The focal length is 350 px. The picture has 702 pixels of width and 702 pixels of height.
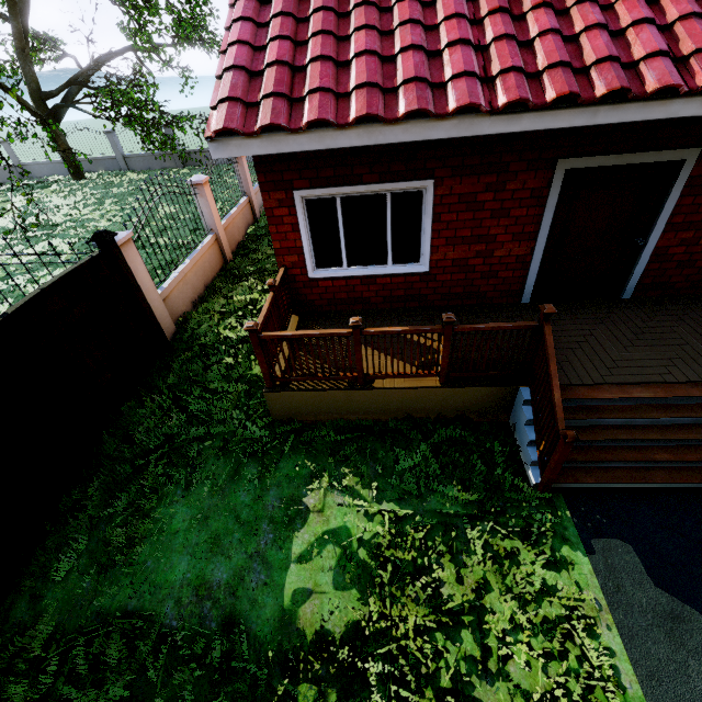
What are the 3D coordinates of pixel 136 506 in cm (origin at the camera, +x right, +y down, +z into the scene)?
(-279, 202, 457)

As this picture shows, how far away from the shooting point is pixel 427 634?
11.1 ft

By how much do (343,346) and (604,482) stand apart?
12.5ft

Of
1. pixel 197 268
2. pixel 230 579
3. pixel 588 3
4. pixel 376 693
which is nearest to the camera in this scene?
pixel 376 693

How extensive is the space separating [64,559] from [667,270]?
9.30m

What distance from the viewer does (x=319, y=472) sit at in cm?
472

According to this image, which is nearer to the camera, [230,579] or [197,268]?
[230,579]

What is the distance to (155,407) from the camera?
572 cm

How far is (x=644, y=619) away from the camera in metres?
3.33

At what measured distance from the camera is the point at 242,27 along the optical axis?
15.3 ft

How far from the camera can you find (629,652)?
3.17 m

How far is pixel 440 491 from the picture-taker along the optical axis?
14.5ft

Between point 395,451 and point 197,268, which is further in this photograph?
point 197,268

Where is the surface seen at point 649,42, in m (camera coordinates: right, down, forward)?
(3.24, -3.35, 3.81)

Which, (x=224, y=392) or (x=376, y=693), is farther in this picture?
(x=224, y=392)

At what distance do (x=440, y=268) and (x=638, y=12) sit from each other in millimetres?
3539

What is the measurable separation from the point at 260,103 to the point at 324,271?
2.44m

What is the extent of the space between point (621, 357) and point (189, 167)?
948 inches

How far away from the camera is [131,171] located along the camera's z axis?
2173cm

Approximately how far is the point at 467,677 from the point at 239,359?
5317 millimetres

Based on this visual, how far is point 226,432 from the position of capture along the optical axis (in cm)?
538

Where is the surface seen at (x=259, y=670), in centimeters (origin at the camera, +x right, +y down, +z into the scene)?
(-87, 302, 332)

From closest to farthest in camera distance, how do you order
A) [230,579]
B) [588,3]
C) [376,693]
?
[376,693] < [230,579] < [588,3]
